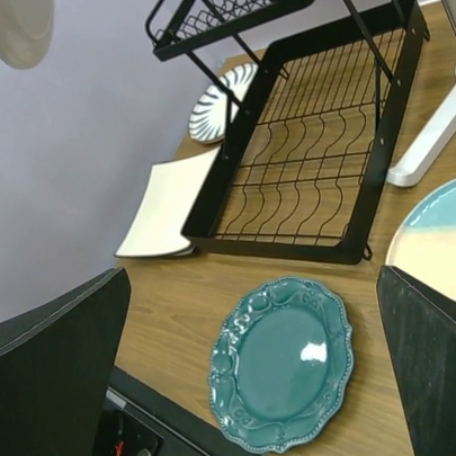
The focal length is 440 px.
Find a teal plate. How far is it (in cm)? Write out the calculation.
Pixel: (282, 357)
Edge pixels: (280, 278), (280, 452)
Size in the image = 452 - 278 = 174 px
True size ≈ 19.9 cm
Distance from the camera = focal length · true size / size in the image = 440 · 19.9 / 174 = 50.3 cm
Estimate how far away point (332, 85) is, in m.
0.73
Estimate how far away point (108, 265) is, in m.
0.91
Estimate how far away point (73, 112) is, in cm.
84.0
